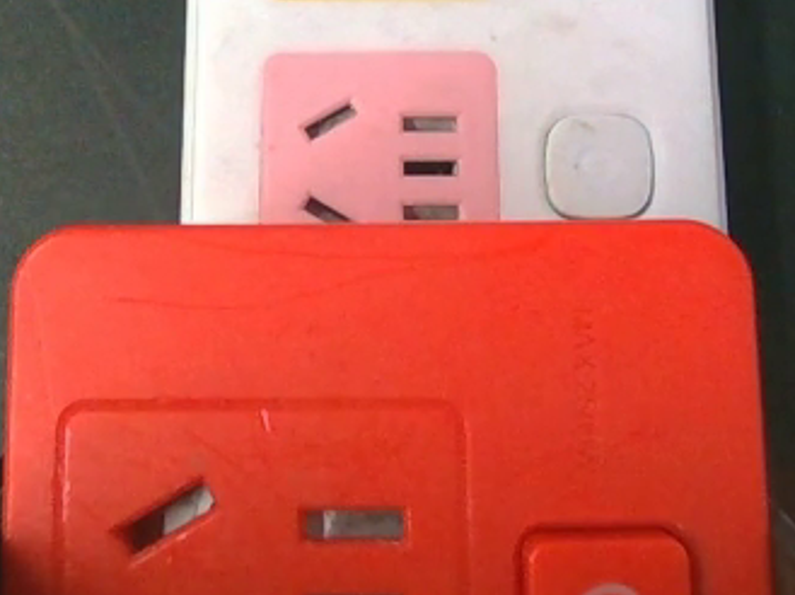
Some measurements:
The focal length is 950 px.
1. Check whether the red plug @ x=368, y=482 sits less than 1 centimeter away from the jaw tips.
No
